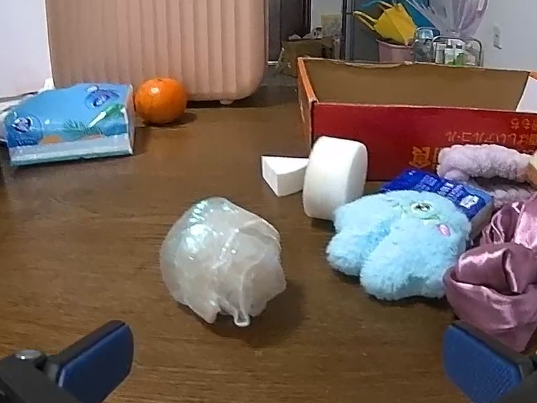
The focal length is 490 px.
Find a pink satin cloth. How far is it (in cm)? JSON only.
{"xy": [522, 259], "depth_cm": 22.5}
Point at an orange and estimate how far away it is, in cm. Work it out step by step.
Position in the image: (161, 100)
Endpoints: (160, 77), (160, 124)
Apparent size = 124 - 77 = 47 px
True size ~ 5.8 cm
Distance = focal length * true size / apparent size = 490 * 5.8 / 47 = 60.5 cm
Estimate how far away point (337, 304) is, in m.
0.28
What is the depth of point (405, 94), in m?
0.62
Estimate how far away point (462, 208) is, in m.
0.33
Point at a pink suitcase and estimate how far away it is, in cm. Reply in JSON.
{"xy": [143, 3], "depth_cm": 57.6}
